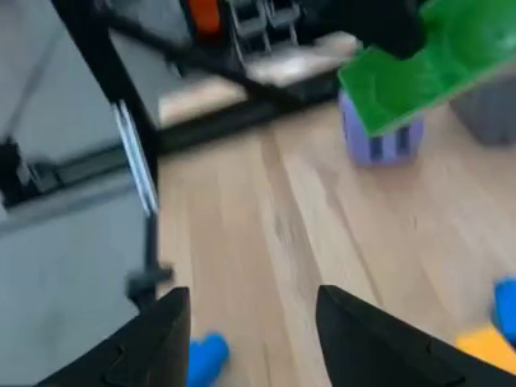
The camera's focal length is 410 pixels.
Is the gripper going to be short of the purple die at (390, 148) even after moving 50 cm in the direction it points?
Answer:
No
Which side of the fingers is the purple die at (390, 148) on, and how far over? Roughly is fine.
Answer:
19 cm to the right
